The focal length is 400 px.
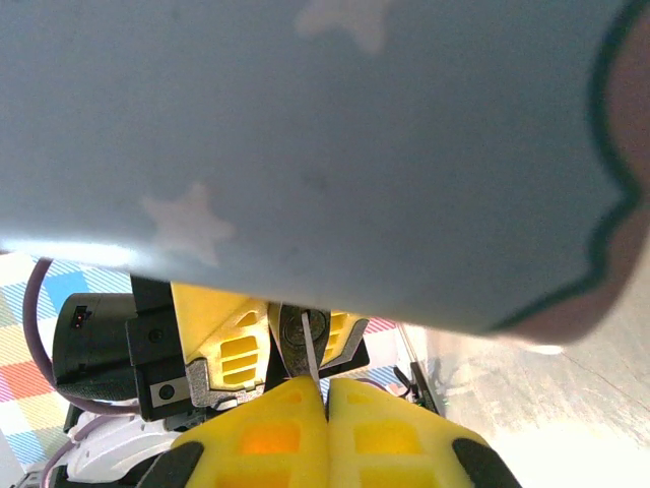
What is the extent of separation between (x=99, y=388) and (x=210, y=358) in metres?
0.147

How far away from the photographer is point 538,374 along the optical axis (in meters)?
0.178

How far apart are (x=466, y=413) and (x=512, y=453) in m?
0.099

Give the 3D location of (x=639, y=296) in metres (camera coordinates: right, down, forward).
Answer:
(0.085, 0.014, 0.105)

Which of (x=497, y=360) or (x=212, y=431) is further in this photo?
(x=497, y=360)

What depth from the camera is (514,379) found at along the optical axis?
209 mm

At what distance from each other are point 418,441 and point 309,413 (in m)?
0.019

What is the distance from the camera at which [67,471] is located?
0.377 m

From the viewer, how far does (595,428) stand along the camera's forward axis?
14.0cm

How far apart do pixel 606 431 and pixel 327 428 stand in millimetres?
121

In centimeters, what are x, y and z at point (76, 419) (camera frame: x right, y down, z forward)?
(-25.4, 18.1, 41.2)

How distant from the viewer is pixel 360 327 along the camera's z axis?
0.146 meters

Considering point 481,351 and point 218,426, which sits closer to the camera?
point 218,426

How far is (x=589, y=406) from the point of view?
140 mm

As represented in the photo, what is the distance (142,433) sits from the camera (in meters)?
0.335

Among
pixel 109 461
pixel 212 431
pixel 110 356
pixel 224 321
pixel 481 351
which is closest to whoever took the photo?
pixel 212 431

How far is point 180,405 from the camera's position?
0.542 feet
